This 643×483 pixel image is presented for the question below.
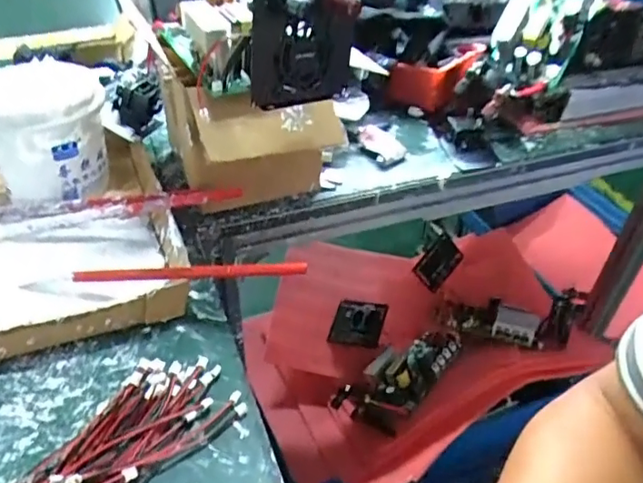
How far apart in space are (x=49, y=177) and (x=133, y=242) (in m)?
0.107

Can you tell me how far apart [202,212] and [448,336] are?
61.0cm

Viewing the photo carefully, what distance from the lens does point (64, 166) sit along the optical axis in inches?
21.33

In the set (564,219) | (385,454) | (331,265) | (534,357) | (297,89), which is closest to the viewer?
(297,89)

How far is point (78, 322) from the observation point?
0.430 metres

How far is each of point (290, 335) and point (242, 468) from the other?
2.052ft

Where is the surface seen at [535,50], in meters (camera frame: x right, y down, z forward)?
(0.253, -0.227, 0.666)

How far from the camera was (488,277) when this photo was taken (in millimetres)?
1133

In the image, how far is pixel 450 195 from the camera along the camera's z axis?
0.674 metres

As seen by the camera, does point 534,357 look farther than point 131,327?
Yes

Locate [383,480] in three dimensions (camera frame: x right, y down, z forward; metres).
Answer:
(0.094, 0.365, 0.850)

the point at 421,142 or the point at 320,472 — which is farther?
the point at 320,472

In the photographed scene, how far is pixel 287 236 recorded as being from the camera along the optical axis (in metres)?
0.630

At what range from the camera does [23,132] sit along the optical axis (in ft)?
1.671

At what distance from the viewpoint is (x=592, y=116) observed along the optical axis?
722 mm

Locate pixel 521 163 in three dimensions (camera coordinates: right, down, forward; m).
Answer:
(0.239, -0.094, 0.671)

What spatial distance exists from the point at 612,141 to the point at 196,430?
610mm

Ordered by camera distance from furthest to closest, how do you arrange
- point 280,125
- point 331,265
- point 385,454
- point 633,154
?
point 331,265, point 385,454, point 633,154, point 280,125

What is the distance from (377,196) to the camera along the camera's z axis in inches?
24.71

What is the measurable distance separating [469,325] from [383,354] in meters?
0.179

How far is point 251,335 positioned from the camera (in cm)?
109.2

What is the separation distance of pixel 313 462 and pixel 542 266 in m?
0.924
